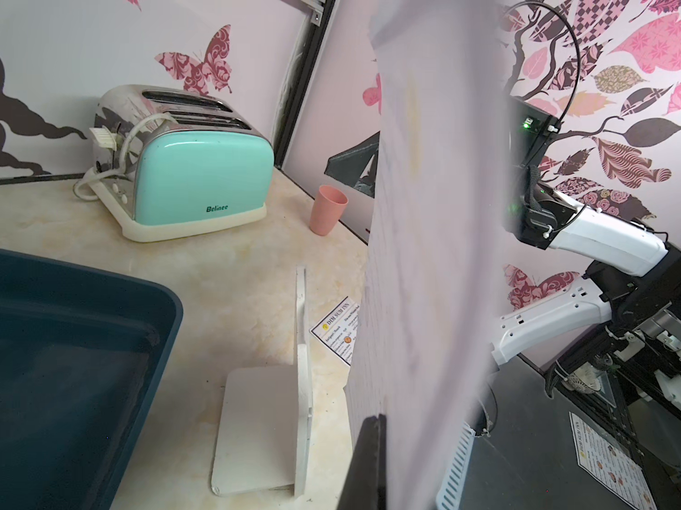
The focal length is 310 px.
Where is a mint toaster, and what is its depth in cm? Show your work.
Pixel: (188, 183)
Opposite edges: (165, 239), (189, 93)
Span in pixels = √((189 − 165)² + (239 − 93)²) = 148 px
True span ≈ 25.3 cm
Distance = focal length × true span / span in pixels = 310 × 25.3 / 148 = 53.0 cm
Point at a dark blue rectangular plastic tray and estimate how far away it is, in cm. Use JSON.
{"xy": [57, 334], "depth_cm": 37.1}
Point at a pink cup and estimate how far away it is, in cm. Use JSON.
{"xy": [330, 201], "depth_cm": 73.3}
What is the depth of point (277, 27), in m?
0.77
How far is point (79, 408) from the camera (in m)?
0.33
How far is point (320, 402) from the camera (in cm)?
47.6
